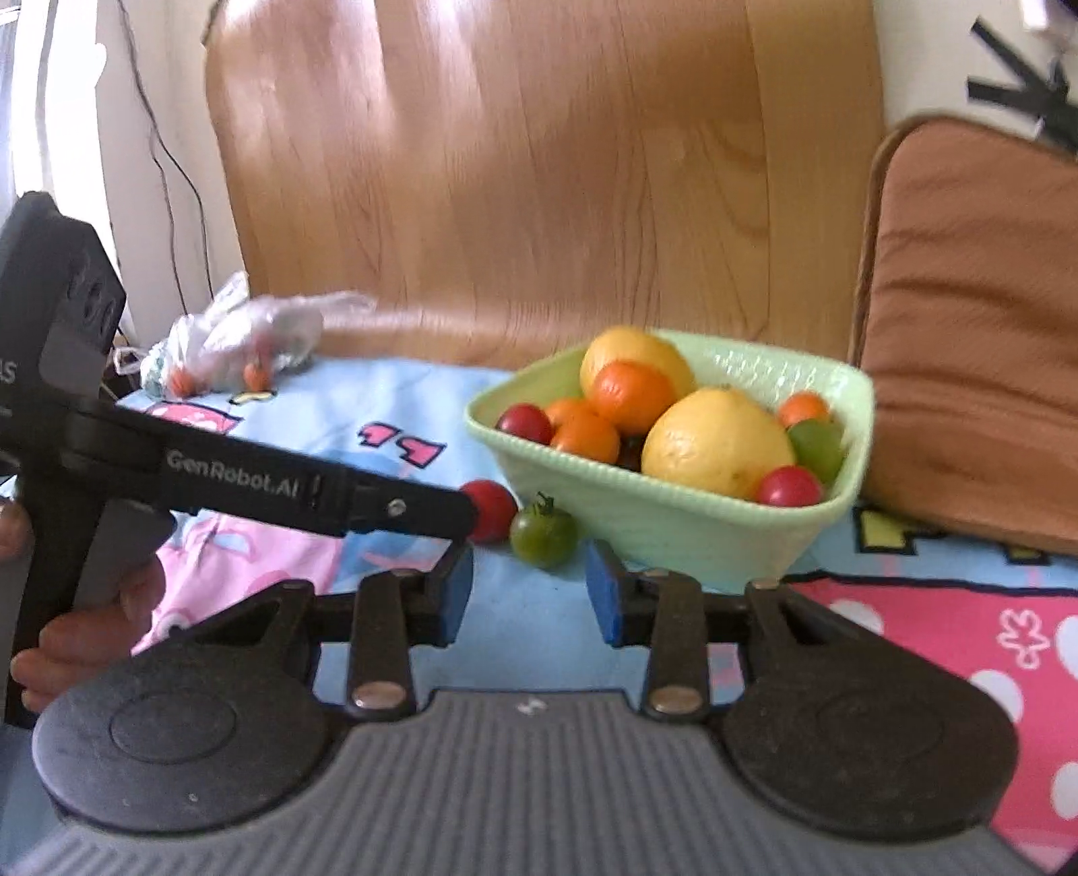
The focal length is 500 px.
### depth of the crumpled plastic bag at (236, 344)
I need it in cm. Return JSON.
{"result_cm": 44.1}

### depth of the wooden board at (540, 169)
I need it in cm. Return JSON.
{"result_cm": 36.1}

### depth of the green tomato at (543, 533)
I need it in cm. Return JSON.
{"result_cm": 19.7}

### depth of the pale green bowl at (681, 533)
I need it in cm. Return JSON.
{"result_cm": 16.9}

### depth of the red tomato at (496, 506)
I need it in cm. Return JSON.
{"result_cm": 21.4}

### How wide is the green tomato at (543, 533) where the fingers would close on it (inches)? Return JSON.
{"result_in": 1.2}

